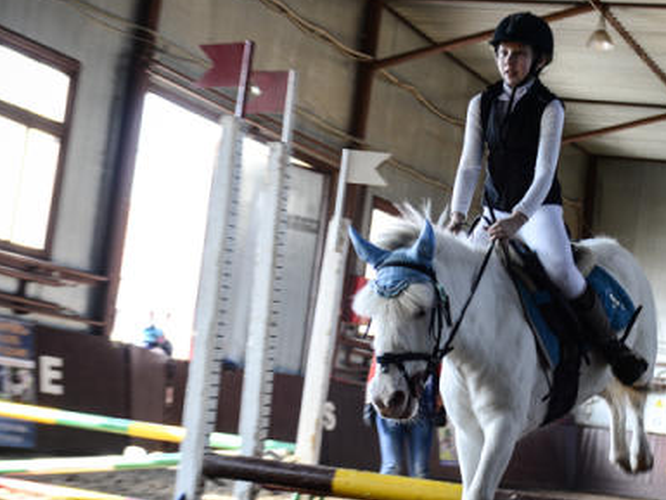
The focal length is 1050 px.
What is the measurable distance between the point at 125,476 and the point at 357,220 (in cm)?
657

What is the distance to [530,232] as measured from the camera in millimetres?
4349

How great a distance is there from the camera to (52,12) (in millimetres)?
11136

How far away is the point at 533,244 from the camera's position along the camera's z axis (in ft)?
14.1

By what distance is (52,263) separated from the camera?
11160mm

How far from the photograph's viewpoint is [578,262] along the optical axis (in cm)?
495

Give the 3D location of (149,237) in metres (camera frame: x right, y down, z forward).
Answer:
(-2.88, -0.18, 17.22)

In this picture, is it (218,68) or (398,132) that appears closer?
(218,68)

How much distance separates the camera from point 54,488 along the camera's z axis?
656 cm

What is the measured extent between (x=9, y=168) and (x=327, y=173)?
5.10 meters

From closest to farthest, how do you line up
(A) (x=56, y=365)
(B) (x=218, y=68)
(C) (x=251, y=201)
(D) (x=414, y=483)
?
(D) (x=414, y=483) → (B) (x=218, y=68) → (A) (x=56, y=365) → (C) (x=251, y=201)

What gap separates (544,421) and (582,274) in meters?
0.78

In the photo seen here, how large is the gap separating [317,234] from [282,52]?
8.47ft

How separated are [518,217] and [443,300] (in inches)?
20.9

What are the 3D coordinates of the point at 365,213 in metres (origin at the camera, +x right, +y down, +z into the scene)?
(0.50, -0.54, 15.73)

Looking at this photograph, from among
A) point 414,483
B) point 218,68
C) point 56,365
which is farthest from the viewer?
point 56,365

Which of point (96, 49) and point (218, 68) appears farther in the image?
point (96, 49)

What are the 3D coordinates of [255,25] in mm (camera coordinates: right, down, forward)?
(-950, -2816, 13588)

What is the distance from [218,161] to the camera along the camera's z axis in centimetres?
459

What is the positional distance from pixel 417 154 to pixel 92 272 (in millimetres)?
6897

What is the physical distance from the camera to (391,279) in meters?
3.46

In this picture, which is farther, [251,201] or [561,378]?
[251,201]

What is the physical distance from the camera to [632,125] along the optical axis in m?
19.1
